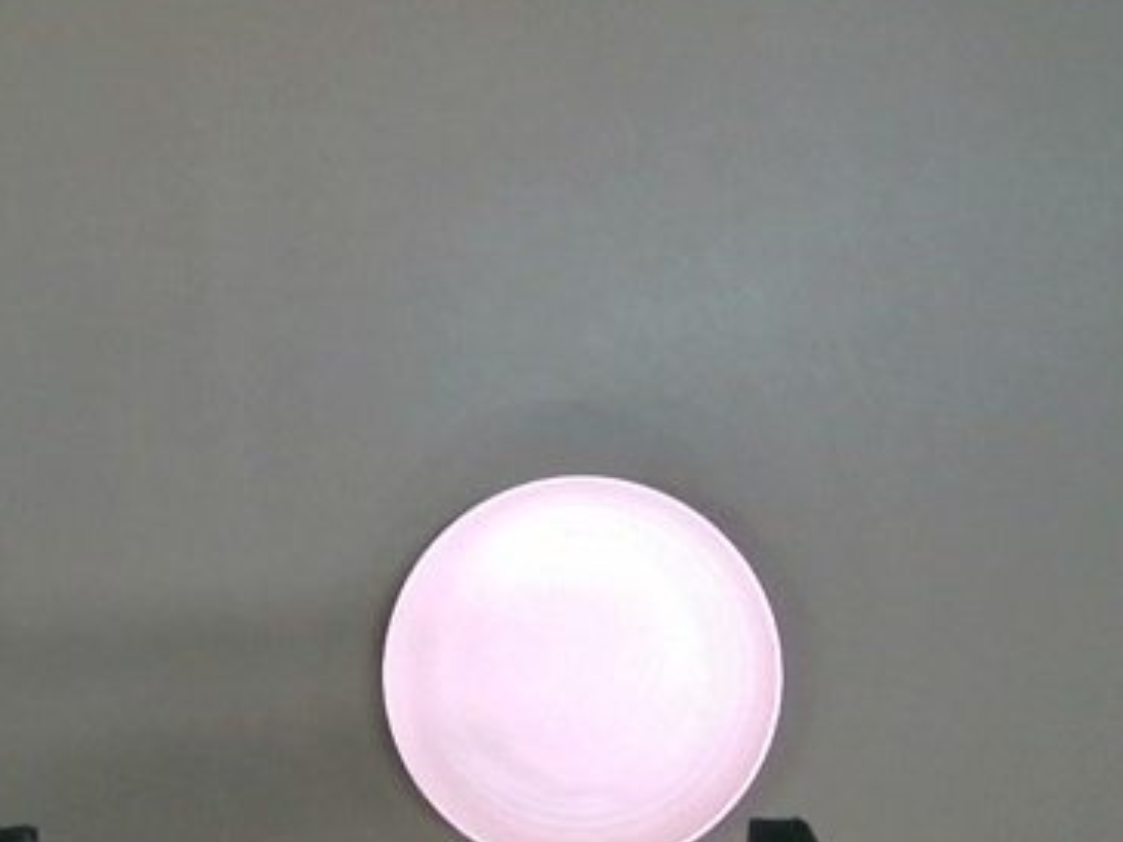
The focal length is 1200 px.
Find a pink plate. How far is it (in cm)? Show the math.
Position in the image: (578, 649)
Endpoints: (384, 675), (782, 675)
Size in pixels = 782 - 384 = 398 px
Real size ≈ 19.7 cm
Distance = focal length · real size / size in pixels = 1200 · 19.7 / 398 = 59.4 cm
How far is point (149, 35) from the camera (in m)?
0.625
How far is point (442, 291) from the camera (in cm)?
61.8
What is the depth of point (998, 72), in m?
0.610
